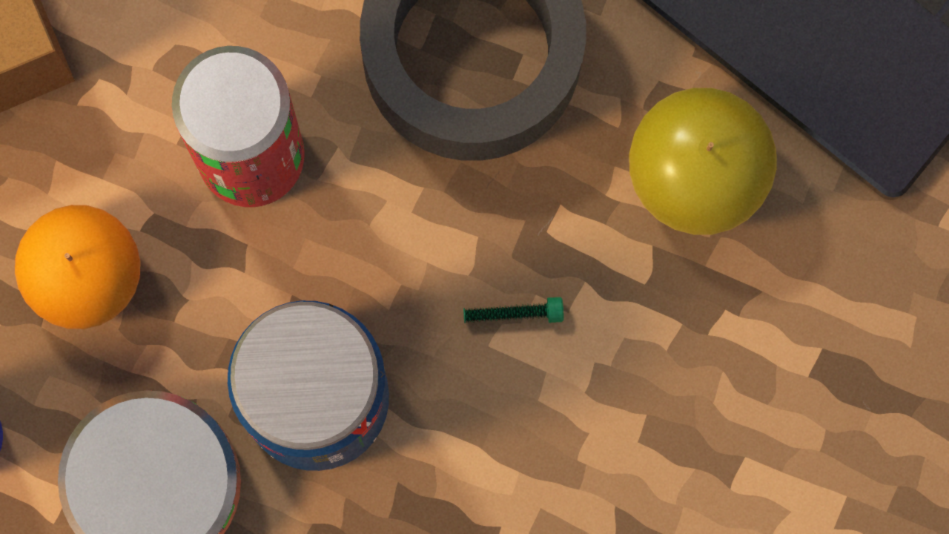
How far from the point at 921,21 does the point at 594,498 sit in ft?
0.94

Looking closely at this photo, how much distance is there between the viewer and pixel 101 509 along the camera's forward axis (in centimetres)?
130.5

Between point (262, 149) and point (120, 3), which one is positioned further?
point (120, 3)

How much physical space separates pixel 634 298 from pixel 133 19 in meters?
0.28

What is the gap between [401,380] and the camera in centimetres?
135.0

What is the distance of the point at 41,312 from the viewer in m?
1.31

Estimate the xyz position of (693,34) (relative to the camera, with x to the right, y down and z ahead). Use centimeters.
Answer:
(10.8, -11.5, 136.4)

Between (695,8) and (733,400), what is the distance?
7.66 inches

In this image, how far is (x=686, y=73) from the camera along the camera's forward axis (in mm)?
1373

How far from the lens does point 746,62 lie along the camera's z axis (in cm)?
136.2

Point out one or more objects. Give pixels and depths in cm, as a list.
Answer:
- jar [309,385]: 123.4 cm

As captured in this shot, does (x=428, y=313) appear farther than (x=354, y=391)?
Yes

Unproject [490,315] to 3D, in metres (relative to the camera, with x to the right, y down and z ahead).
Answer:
(0.008, 0.024, 1.347)

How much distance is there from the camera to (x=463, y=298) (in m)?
1.36

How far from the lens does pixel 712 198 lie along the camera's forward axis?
51.35 inches

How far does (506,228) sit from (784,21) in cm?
17.2

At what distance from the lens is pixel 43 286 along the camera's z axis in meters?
1.30

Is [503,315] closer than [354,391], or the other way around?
[354,391]
